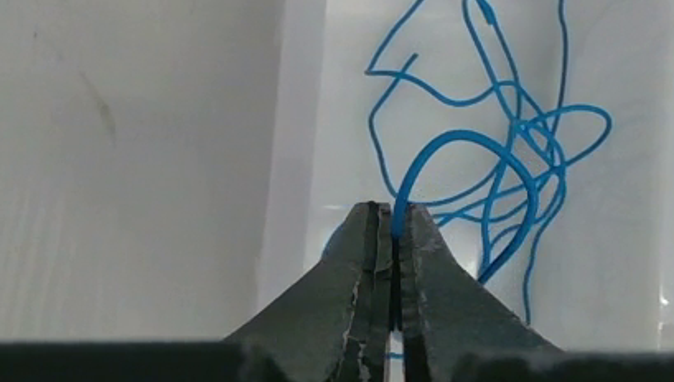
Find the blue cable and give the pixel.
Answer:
[488, 142]

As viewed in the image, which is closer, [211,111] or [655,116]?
[655,116]

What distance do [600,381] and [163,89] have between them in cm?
23.3

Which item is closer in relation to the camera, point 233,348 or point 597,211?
point 233,348

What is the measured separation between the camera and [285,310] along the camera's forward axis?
0.091 meters

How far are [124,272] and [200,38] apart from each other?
84 millimetres

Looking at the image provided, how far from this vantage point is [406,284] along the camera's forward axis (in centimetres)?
10.1

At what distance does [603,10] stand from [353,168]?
0.102 meters

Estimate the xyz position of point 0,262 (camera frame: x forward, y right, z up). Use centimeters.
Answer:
(24.7, -10.9, -2.3)

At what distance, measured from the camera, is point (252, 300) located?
0.257 meters

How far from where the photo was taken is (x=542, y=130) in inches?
10.26

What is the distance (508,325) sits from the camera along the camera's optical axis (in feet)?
0.273

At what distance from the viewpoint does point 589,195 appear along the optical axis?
0.750 ft

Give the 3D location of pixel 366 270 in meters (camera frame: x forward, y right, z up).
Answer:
(0.105, 0.005, -0.011)

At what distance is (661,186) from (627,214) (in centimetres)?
1.6

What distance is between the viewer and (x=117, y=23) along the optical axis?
248mm

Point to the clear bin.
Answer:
[307, 60]

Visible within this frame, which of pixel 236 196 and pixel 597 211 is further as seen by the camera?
pixel 236 196

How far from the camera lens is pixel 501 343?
77 mm
